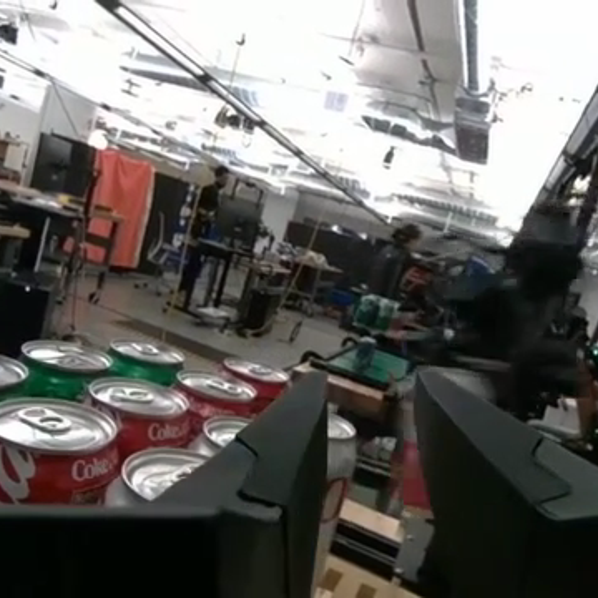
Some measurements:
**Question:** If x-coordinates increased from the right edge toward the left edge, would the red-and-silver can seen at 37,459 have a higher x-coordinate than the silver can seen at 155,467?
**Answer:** yes

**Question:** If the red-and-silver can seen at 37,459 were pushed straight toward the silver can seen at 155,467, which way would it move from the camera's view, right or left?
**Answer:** right

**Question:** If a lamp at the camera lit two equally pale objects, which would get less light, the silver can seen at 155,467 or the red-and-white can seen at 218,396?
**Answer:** the red-and-white can

